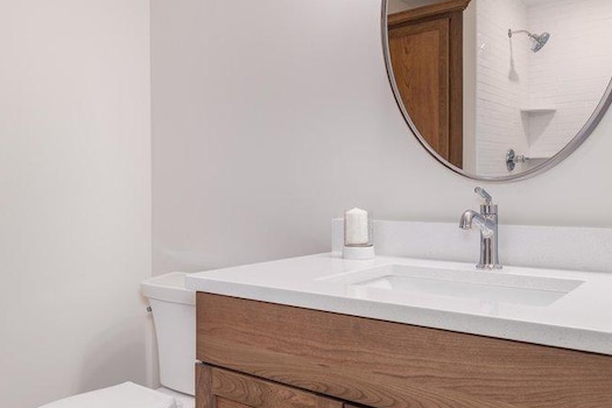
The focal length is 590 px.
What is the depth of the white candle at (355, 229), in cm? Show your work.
Edges: (357, 207), (357, 247)
Real size ≈ 10.6 cm
Size in pixels = 247 - 207 = 40 px
Depth = focal length × real size / size in pixels = 590 × 10.6 / 40 = 156.3 cm
